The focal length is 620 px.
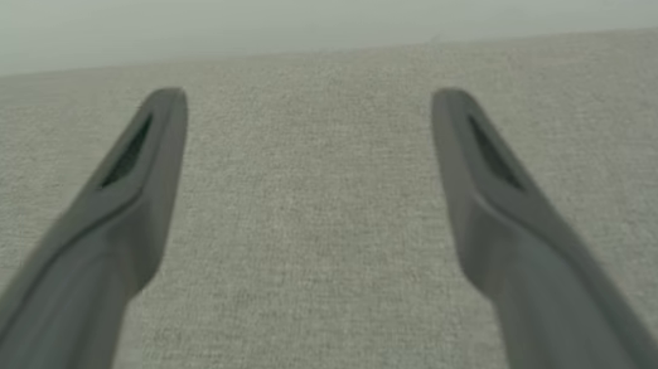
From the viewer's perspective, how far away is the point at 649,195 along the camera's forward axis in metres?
0.30

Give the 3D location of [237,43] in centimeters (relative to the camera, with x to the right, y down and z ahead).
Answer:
(-9.8, -15.0, 63.8)

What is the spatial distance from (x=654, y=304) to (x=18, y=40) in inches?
26.19

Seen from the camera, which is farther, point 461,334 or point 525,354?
point 461,334

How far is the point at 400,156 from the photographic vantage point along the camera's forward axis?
0.34m

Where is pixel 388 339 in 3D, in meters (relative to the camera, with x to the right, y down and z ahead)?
(0.023, 0.059, 0.254)

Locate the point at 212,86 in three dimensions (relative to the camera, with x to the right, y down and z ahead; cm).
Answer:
(-8.3, -7.0, 43.0)

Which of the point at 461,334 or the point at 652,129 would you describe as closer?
the point at 461,334

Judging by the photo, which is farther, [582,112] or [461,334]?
[582,112]

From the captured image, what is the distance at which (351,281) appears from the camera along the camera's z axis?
27.7 cm

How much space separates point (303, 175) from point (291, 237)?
0.142ft

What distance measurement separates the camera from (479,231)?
3.36 inches

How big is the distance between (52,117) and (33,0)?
29.0 cm

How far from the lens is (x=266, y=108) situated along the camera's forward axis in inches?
15.39

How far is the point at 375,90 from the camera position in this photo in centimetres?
39.4

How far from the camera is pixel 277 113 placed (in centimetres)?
38.4

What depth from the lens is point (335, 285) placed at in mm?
276

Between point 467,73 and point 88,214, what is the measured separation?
34.7cm

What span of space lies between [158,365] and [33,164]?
18.3 centimetres

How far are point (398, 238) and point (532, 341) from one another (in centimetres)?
21.8

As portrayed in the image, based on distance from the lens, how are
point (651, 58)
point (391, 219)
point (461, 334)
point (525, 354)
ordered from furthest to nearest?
point (651, 58) → point (391, 219) → point (461, 334) → point (525, 354)

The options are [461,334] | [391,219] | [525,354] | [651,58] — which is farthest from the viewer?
[651,58]

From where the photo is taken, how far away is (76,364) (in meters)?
0.07
